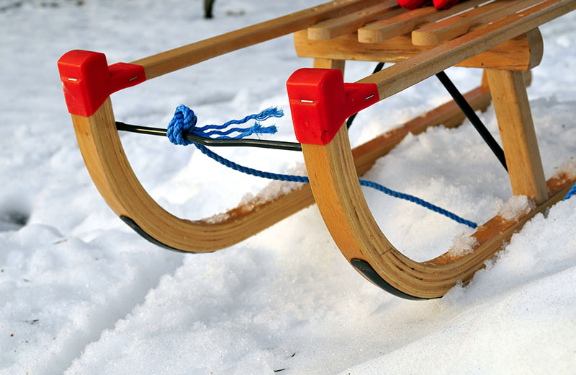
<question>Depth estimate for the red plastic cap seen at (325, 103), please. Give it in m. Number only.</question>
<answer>0.909</answer>
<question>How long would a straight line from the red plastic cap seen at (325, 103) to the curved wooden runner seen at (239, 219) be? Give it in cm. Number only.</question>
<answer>36.9</answer>
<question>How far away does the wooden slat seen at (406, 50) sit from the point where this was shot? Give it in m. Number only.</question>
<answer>1.214</answer>
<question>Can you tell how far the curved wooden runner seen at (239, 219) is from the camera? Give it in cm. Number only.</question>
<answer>123.9</answer>
